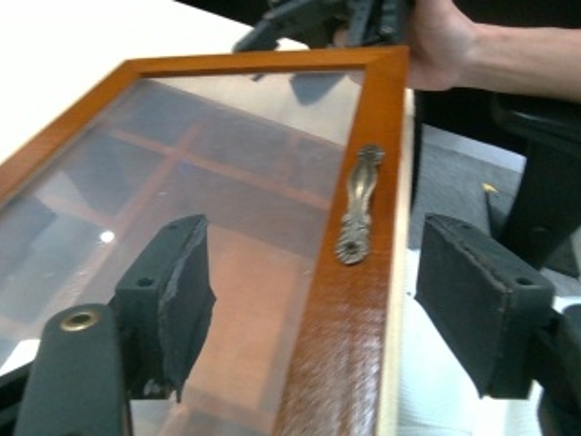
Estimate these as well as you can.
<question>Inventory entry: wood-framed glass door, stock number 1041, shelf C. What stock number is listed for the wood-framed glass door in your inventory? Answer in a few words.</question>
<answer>Stock number 1041</answer>
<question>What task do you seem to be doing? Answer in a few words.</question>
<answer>Reaching for the ornate handle</answer>
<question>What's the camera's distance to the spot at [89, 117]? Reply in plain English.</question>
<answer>The camera depth at the spot at [89, 117] is 238 mm.</answer>
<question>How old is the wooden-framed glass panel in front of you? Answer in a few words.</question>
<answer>Can't tell from the photo</answer>
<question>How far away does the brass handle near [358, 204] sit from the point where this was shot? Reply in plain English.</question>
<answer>The estimated depth of the brass handle near [358, 204] from the camera is 154 mm.</answer>
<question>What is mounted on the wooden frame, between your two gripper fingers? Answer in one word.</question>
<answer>Handle</answer>
